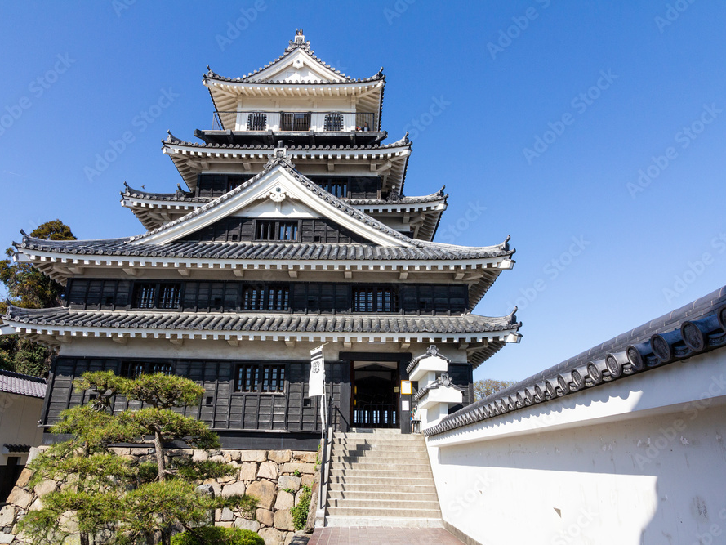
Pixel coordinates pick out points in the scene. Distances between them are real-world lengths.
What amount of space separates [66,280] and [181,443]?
280 inches

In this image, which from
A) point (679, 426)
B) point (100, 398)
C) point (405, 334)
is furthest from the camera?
point (405, 334)

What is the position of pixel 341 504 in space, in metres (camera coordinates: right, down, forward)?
(-0.48, 5.21, 10.61)

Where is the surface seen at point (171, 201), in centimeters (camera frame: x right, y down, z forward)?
(-750, -278, 1819)

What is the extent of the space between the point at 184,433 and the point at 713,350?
826 cm

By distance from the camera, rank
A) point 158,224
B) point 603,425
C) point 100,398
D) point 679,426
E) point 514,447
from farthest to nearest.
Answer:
point 158,224, point 100,398, point 514,447, point 603,425, point 679,426

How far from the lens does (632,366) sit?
361 centimetres

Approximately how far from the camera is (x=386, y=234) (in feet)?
52.4

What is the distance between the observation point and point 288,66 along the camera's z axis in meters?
22.4

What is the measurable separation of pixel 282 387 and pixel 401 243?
601 centimetres

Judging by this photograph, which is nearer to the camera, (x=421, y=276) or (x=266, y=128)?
(x=421, y=276)

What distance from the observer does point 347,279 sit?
598 inches

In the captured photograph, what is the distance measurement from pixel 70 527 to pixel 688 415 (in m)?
13.9

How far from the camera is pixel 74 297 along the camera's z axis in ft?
49.3

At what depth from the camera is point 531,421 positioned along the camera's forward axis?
566 centimetres

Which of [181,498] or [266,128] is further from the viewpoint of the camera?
[266,128]

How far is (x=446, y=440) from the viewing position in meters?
9.85

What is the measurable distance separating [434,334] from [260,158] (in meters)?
10.9

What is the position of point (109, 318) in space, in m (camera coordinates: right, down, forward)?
(-7.72, 1.39, 14.14)

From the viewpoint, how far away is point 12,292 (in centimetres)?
3394

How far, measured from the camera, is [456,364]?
13983mm

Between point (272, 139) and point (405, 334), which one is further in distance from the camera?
point (272, 139)

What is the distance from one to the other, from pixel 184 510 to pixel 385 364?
859 cm
